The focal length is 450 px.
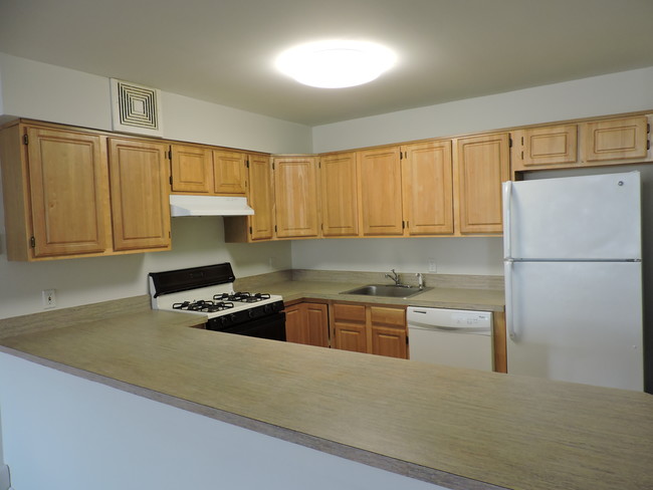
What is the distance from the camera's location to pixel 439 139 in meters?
3.55

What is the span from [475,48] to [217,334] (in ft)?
7.19

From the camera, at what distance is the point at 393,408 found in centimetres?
142

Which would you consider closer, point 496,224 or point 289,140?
point 496,224

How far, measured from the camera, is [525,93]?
11.5ft

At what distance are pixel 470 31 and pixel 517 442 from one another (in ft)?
6.59

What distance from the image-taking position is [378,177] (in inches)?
152

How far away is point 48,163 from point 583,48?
10.4 ft

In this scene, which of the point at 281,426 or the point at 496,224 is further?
the point at 496,224

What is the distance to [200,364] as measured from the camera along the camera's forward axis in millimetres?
1951

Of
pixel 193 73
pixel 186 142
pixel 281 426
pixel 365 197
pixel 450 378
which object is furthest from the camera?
pixel 365 197

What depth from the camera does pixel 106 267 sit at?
3094mm

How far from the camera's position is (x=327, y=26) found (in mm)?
2188

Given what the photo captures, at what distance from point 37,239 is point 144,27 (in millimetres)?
1286

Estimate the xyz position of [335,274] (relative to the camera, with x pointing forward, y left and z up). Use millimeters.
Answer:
(4559, -87, -302)

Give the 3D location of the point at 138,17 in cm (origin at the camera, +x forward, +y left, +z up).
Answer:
(203, 85, 103)

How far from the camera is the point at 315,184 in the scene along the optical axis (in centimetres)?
419

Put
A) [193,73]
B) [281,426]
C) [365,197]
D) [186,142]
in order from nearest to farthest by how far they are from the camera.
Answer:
[281,426] → [193,73] → [186,142] → [365,197]

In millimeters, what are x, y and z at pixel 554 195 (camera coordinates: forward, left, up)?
(2779, -1415, 309)

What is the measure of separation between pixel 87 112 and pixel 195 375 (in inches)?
74.2

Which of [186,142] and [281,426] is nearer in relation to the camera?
[281,426]

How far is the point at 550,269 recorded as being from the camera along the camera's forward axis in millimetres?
2812

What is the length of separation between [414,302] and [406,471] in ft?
7.68
